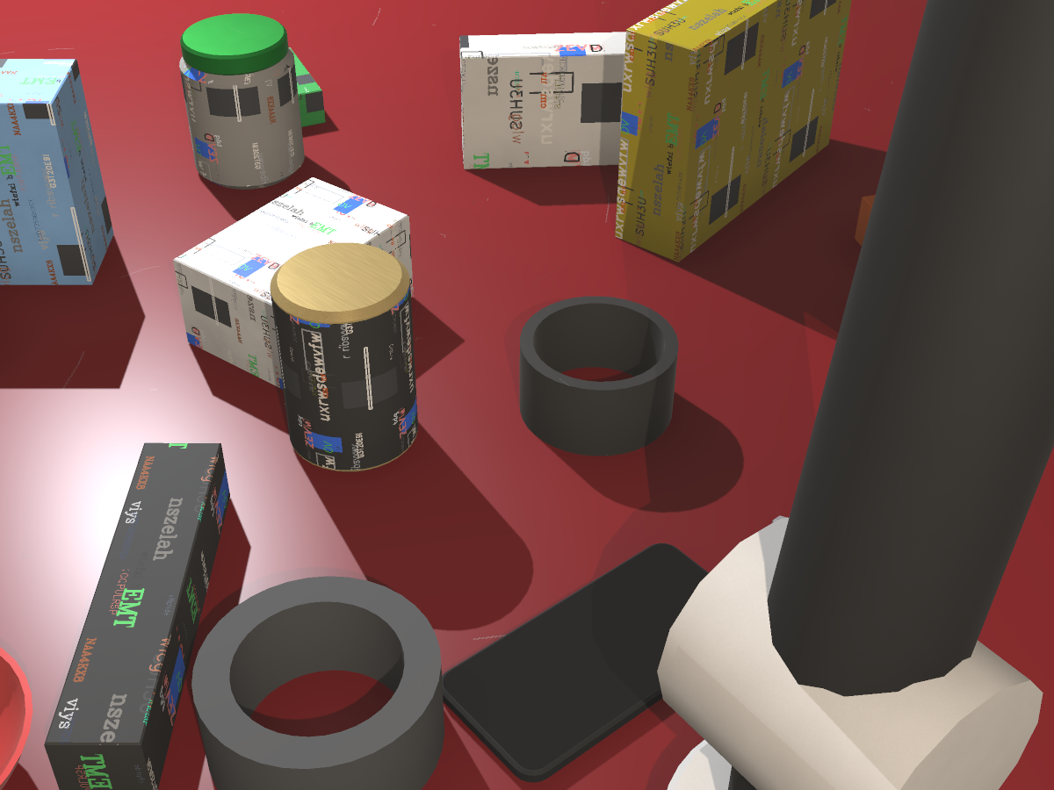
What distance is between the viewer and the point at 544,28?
124.5 cm

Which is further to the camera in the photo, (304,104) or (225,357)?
(304,104)

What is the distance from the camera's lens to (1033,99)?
34.0 cm

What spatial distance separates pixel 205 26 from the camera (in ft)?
3.242

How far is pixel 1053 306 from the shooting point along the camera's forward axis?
0.371 m

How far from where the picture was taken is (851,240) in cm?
96.9

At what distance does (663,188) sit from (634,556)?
305mm

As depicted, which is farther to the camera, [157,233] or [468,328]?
[157,233]

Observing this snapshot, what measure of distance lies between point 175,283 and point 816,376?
0.424 meters

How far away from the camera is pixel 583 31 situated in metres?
1.241

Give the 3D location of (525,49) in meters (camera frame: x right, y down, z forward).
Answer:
(-0.001, -0.250, 0.998)

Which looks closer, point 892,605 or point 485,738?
point 892,605

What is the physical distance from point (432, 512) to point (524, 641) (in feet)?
0.365

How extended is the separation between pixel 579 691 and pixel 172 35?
0.816 metres

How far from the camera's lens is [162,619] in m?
0.636

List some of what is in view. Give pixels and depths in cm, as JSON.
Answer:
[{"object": "jar", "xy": [241, 100], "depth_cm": 96.8}, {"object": "box", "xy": [721, 111], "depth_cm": 90.7}]

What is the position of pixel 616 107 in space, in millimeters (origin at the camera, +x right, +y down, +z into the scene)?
(66, -212, 1020)

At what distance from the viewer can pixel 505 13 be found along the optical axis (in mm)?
1270
